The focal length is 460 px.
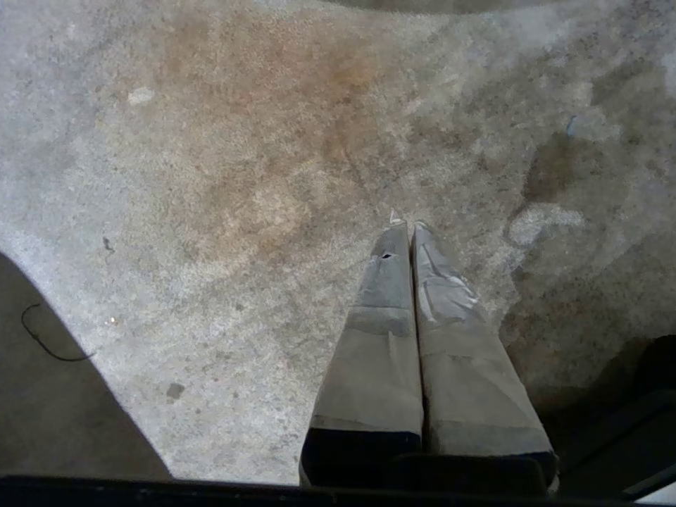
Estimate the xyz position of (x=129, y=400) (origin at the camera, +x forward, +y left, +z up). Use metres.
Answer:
(0.569, 0.252, -0.179)

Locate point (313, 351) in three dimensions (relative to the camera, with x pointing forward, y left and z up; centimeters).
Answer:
(53.4, 2.9, -11.4)

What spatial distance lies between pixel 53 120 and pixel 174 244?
18.4cm

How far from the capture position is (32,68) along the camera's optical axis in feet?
1.663

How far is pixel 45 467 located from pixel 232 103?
512 millimetres

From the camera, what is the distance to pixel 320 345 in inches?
20.93

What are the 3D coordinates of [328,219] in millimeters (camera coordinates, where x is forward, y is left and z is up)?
(504, 10, 37)

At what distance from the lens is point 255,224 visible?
1.683ft

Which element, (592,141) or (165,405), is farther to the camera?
(165,405)

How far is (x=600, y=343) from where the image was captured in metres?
0.501

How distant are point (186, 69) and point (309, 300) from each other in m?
0.278

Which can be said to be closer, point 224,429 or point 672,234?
point 672,234

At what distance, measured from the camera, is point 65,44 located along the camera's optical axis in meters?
0.498

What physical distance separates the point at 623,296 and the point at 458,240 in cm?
19.6

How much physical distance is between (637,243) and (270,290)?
408 millimetres

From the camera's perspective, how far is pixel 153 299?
542mm

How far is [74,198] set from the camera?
529 millimetres

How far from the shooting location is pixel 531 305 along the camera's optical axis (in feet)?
1.641

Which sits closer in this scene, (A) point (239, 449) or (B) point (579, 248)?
(B) point (579, 248)

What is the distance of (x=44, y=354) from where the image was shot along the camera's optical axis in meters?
0.569

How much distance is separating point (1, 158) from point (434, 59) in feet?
1.588
